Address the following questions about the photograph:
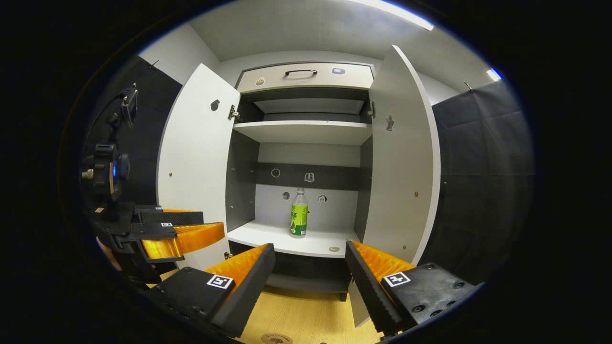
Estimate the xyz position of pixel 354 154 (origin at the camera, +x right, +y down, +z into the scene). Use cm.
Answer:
(21.1, -10.8, 65.6)

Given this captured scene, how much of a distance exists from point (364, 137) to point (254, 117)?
483 millimetres

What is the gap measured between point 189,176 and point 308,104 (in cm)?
55.5

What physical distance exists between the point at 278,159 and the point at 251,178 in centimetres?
16.0

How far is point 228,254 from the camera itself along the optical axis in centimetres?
44.3

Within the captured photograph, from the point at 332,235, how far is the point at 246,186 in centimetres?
42.7

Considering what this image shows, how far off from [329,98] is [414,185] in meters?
0.487

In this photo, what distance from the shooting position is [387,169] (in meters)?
0.305

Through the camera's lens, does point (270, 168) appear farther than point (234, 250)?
Yes

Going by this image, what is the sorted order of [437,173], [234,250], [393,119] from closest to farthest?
[437,173] → [393,119] → [234,250]

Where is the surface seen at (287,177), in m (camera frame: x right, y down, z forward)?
(-0.088, 0.009, 0.690)

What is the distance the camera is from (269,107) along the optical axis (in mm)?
646

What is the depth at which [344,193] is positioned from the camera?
25.65 inches

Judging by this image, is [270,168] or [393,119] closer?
[393,119]

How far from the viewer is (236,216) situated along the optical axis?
0.542 meters

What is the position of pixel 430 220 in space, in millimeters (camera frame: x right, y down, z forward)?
(160, 65, 142)

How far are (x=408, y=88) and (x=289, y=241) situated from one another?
1.923 ft

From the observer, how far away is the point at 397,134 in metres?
0.251

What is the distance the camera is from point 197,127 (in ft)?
1.005

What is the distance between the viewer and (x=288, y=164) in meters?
0.694

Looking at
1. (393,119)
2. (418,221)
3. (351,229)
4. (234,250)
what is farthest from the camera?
(351,229)

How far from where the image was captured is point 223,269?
8.2 cm

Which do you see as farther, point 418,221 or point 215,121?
point 215,121
